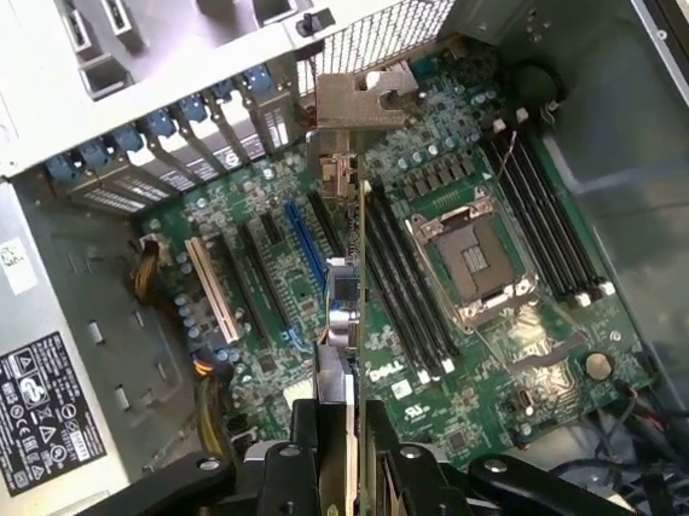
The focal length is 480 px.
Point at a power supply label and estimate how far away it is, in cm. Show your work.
Location: (38, 418)
Endpoints: (10, 353), (59, 475)
Size in the image = sqrt((59 - 10)**2 + (475 - 353)**2) = 131 px
Actual size ~ 6.3 cm
Distance = focal length * actual size / size in the image = 480 * 6.3 / 131 = 23.1 cm
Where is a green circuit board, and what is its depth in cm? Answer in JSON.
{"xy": [467, 410], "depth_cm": 35.9}
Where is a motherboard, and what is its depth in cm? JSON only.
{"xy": [499, 334], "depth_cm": 36.4}
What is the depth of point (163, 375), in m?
0.318
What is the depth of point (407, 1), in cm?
24.4
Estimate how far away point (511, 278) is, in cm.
36.9
